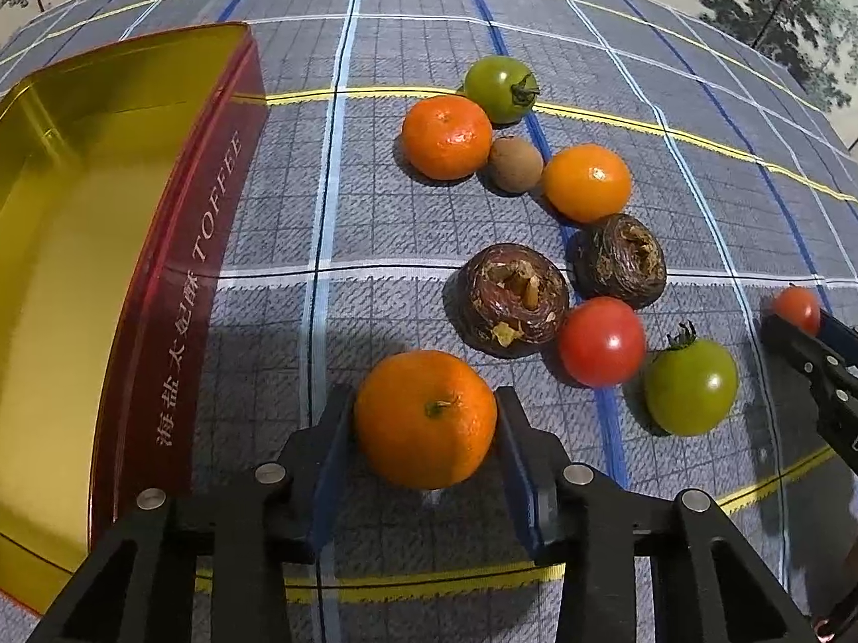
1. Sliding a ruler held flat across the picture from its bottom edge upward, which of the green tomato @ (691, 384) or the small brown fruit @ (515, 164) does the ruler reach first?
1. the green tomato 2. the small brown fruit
1.
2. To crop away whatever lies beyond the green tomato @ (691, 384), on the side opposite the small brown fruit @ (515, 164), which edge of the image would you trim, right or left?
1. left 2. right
2.
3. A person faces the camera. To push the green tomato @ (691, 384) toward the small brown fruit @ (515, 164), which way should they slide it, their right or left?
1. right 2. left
1.
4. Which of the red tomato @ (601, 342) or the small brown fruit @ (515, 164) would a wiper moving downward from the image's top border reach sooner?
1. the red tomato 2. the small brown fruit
2.
